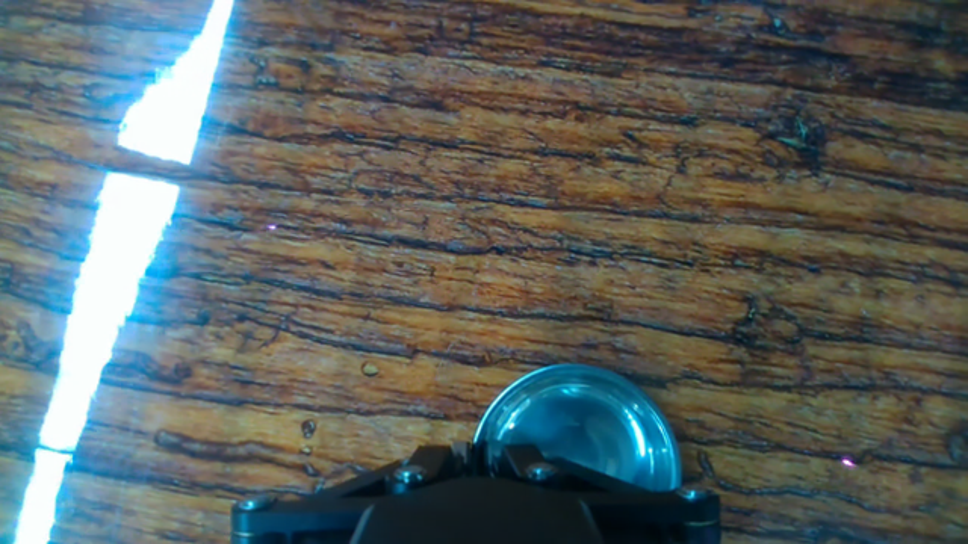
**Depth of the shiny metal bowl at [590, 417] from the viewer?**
248 millimetres.

